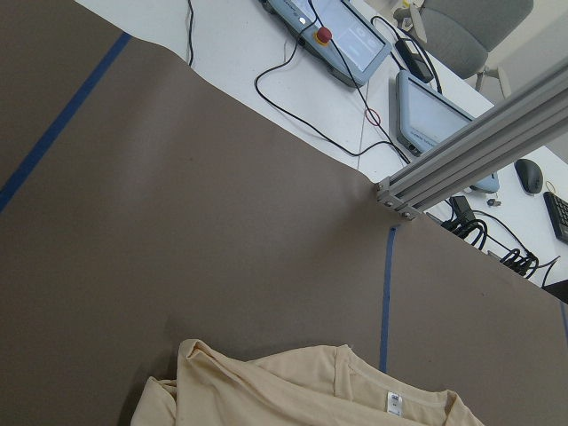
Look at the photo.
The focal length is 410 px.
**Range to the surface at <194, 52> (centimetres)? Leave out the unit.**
66.0

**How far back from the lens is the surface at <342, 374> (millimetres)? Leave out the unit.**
421

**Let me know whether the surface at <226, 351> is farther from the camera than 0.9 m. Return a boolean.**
false

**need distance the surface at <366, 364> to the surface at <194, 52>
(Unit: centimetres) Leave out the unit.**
52.6

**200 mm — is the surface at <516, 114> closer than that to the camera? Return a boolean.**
false

